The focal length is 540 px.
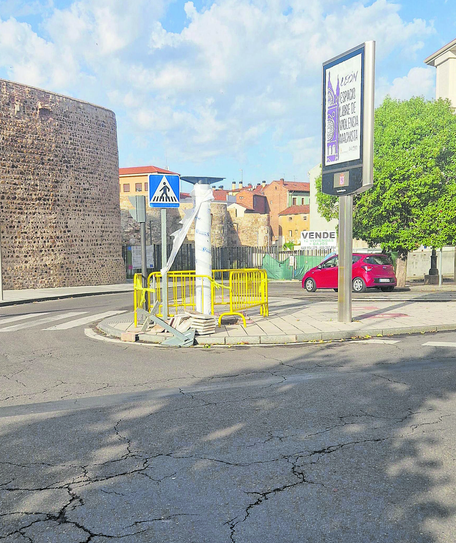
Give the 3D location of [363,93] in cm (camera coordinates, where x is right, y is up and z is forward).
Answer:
(279, 366, 1100)

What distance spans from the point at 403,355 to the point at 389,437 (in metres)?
4.11

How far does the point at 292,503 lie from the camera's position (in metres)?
3.44

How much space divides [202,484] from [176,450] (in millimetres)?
721

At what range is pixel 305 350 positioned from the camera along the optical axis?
9233 millimetres

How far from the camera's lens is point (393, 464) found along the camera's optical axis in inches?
160

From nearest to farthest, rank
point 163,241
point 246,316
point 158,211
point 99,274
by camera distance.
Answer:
point 163,241 < point 246,316 < point 99,274 < point 158,211

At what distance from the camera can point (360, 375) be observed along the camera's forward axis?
7.14 metres

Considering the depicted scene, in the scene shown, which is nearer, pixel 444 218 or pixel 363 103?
pixel 363 103

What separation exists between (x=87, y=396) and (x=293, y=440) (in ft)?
9.22

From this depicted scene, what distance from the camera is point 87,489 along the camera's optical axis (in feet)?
12.2

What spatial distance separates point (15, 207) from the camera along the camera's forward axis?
1065 inches

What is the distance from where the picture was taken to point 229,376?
725cm

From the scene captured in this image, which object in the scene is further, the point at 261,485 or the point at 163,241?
the point at 163,241

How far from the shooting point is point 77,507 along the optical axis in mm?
3441

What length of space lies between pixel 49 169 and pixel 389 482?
2800cm

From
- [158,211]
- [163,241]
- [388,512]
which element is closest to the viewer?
[388,512]

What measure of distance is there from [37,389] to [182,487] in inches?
144

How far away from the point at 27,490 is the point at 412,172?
25849 millimetres

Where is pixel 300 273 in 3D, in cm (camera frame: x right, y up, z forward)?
(503, -12, 3720)

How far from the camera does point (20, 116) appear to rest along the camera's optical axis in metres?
27.0

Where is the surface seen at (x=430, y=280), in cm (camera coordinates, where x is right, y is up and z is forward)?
(1129, -50, 3002)

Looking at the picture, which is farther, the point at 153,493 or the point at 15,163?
the point at 15,163
